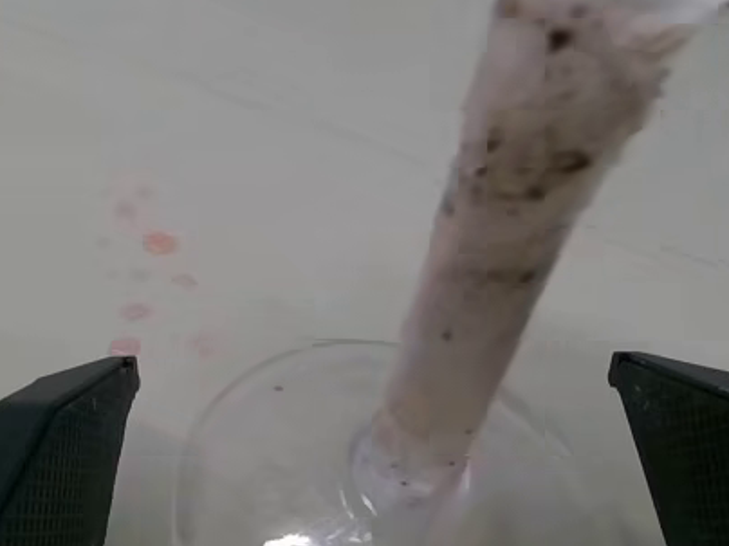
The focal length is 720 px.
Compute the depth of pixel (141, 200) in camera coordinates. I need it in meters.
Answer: That's 0.175 m.
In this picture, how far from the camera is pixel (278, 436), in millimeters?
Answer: That's 117 mm.
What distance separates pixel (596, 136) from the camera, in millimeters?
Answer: The depth is 67 mm.
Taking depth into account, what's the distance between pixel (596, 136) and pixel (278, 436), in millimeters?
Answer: Roughly 73 mm.
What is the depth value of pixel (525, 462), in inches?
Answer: 4.6 in or so.
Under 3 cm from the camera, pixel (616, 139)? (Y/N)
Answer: N
